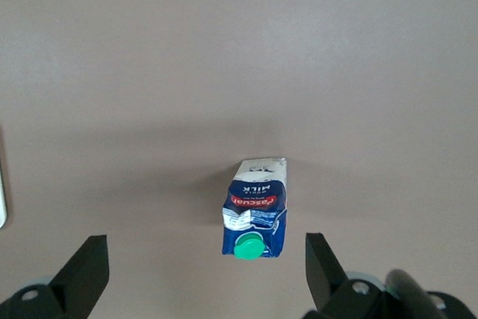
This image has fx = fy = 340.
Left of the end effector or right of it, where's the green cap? Right
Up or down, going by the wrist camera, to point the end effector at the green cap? Down
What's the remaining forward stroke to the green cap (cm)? About 19 centimeters
